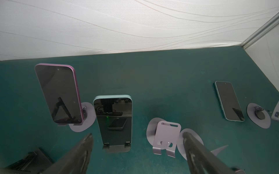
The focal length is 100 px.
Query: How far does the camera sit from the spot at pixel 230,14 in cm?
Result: 38.6 cm.
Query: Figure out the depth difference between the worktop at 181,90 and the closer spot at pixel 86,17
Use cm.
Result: 7.5 cm.
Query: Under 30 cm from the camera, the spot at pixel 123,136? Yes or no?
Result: Yes.
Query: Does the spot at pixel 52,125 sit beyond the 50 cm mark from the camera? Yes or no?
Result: No.
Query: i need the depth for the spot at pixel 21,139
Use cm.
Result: 27.8 cm.
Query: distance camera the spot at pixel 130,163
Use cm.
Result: 27.5 cm.
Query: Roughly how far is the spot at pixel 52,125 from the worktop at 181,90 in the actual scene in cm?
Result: 45.2 cm.
